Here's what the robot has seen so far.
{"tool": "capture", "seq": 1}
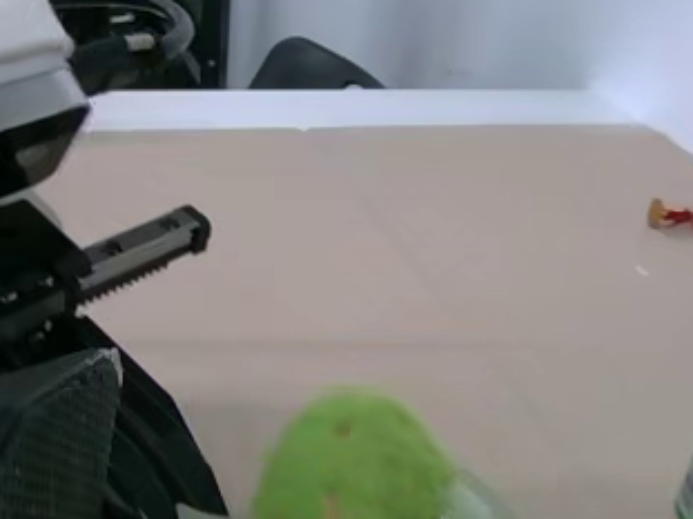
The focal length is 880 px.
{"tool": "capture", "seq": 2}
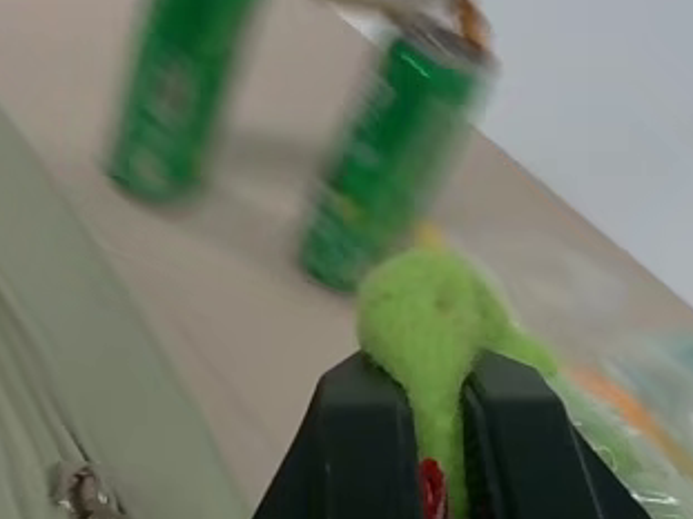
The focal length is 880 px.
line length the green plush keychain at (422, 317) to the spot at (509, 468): 22 mm.
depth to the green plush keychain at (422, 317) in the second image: 88 mm.
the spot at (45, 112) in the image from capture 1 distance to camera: 185 mm.
